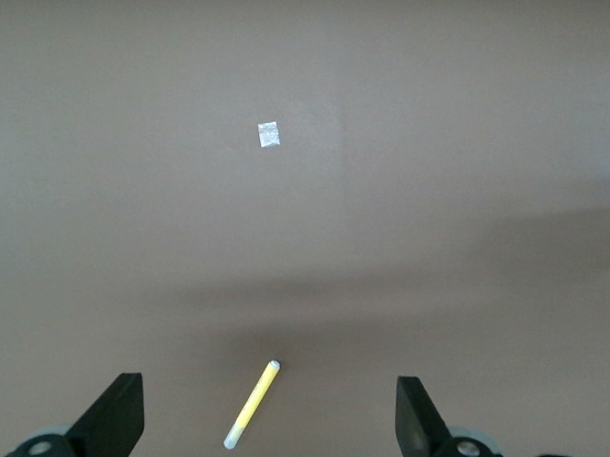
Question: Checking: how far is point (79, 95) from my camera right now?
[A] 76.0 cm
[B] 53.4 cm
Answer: B

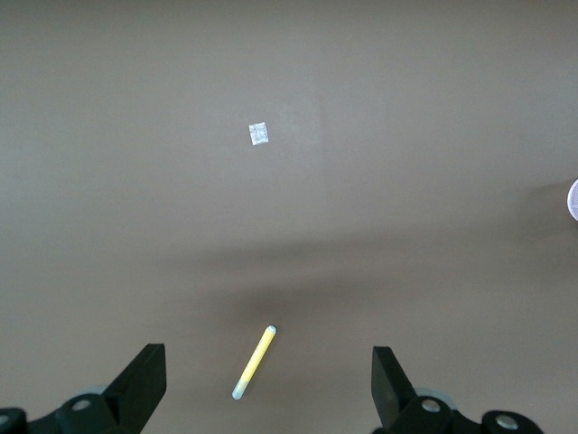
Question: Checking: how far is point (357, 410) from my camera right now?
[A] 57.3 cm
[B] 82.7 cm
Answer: A

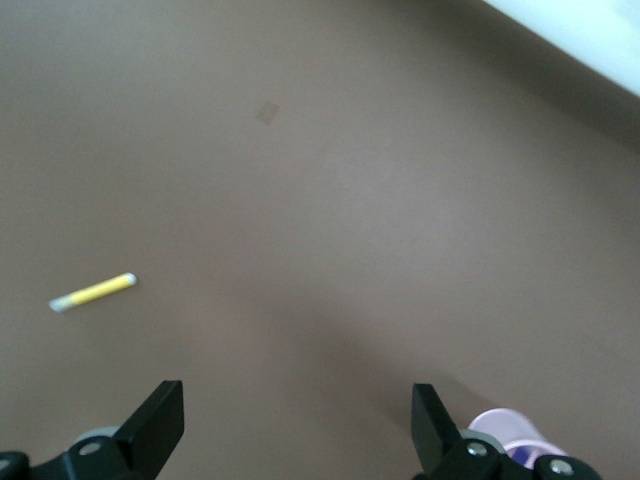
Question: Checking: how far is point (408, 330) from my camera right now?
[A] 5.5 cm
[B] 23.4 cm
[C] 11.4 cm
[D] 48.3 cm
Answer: D

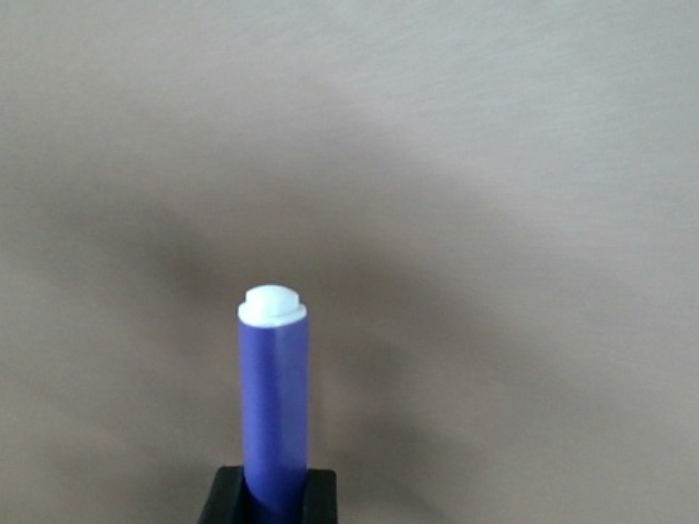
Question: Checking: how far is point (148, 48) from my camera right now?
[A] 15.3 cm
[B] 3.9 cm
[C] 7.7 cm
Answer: A

